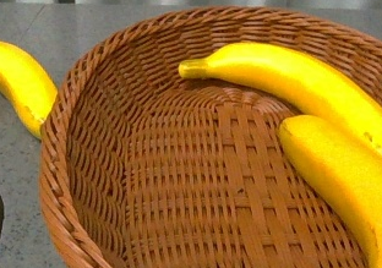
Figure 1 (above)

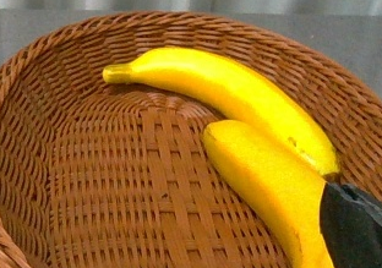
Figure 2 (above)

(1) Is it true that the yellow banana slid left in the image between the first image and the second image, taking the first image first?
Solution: yes
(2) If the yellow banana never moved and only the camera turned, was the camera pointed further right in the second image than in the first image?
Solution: yes
